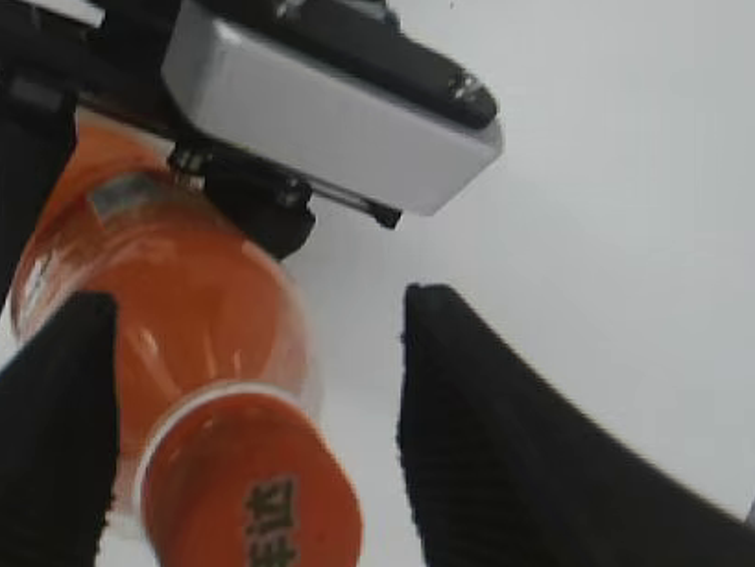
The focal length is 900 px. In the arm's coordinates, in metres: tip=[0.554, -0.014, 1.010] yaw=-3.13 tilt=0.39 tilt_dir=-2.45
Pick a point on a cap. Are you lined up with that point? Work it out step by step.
Cap: at (251, 514)
Spot straight below the gripper: (100, 170)
Gap right in the image ≈ -0.006 m (measured in the arm's xy plane; from this camera angle, the point appears right of the landing spot)
Gap up in the image ≈ -0.016 m
Image right, in the arm's axes = (cos(yaw), sin(yaw)) = (cos(-3.13), sin(-3.13)) = (-1.000, -0.012)
Image up, in the arm's axes = (-sin(yaw), cos(yaw)) = (0.012, -1.000)
Move = gap right × image right + gap up × image up = -0.006 × (-1.000, -0.012) + (-0.016) × (0.012, -1.000) = (0.006, 0.016) m
Target = tip + move = (0.554, -0.014) + (0.006, 0.016) = (0.560, 0.002) m
Distance to move = √(0.006² + 0.016²) = 0.017 m
Lined up (within 0.02 m)? 0.017 < 0.02, so yes
